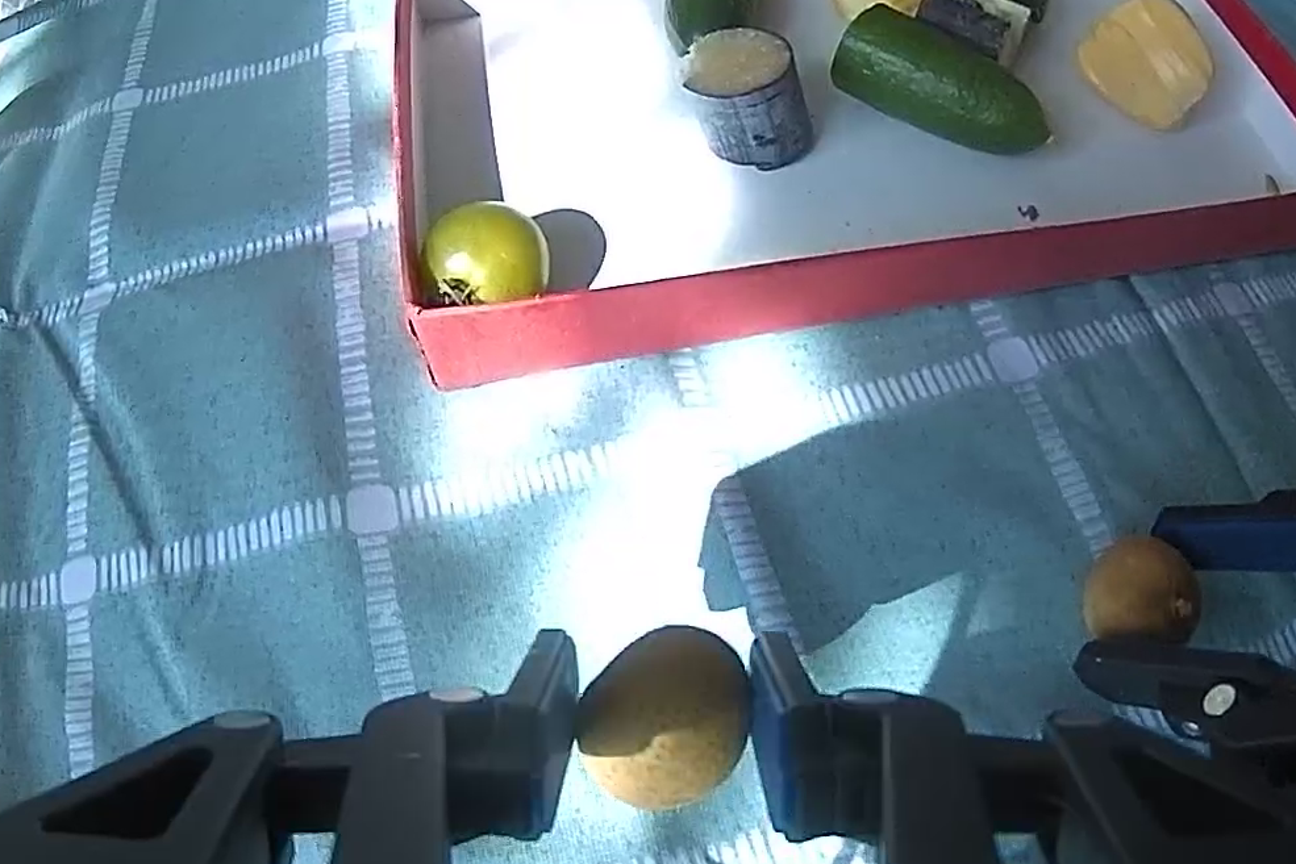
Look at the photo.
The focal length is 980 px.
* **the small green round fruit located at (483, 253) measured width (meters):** 0.033
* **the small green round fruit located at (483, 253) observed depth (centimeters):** 24.6
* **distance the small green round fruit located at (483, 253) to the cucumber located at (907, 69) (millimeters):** 148
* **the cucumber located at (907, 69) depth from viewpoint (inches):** 11.5
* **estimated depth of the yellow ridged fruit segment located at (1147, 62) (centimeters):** 30.0
